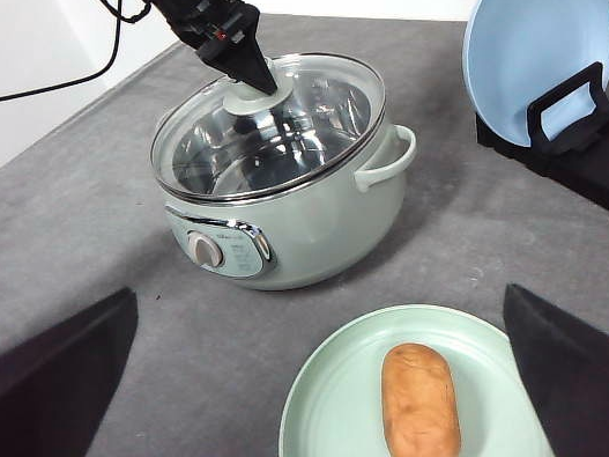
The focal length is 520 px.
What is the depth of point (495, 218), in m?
0.532
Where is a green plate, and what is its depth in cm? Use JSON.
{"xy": [332, 413], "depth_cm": 41.3}
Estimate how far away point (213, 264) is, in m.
0.474
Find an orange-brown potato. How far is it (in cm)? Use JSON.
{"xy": [420, 407], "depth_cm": 35.5}
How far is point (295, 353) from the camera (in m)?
0.471
